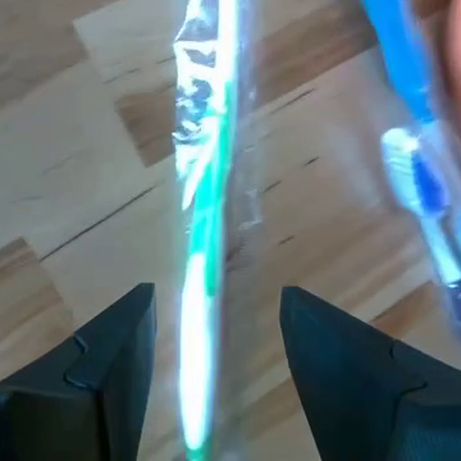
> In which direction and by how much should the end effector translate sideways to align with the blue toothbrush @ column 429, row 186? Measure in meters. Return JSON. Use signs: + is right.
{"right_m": 0.072}
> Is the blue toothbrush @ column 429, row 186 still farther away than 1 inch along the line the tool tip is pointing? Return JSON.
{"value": true}
